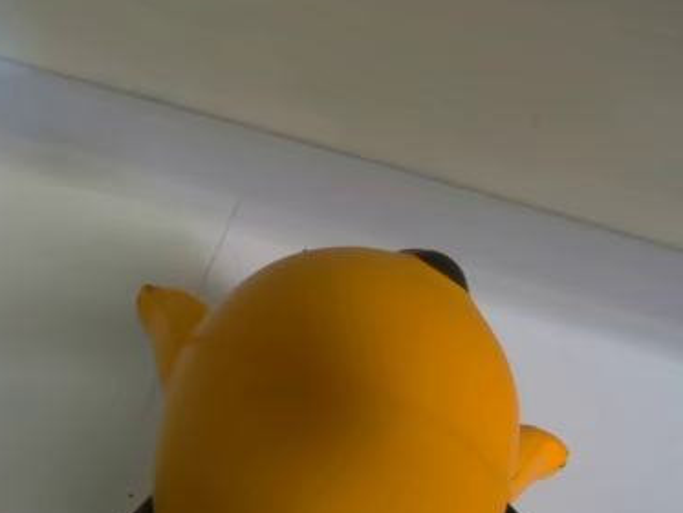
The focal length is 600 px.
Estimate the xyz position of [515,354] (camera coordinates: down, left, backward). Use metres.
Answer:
(0.038, -0.067, -0.236)

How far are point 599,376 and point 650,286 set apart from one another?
57 millimetres

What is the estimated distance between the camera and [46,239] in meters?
0.232

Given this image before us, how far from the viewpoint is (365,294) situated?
79 mm

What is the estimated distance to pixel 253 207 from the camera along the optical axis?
0.852 feet

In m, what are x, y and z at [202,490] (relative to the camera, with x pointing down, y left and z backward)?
(0.027, 0.016, -0.066)

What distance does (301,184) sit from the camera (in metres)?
0.272

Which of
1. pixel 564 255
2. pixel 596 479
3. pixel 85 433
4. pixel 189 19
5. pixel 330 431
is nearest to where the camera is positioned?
pixel 330 431

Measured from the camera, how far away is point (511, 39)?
0.745 feet

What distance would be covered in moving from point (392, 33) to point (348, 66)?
2.4 centimetres

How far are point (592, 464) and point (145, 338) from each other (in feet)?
0.548

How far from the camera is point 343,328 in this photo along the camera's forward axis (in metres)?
0.074

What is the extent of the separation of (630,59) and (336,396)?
0.205m

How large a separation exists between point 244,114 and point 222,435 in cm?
23.4

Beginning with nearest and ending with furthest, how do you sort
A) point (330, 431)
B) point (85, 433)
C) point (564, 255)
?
point (330, 431), point (85, 433), point (564, 255)

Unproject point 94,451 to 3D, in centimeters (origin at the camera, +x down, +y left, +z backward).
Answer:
(6.4, 8.2, -18.7)

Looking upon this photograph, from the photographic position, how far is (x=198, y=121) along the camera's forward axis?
0.285 m

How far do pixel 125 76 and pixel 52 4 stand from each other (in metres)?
0.043

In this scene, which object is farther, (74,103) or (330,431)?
(74,103)

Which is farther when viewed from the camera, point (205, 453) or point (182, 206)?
point (182, 206)

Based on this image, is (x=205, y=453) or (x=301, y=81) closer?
(x=205, y=453)

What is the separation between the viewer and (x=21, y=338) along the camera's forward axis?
20.5cm

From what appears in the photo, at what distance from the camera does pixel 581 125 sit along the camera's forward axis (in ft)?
0.814
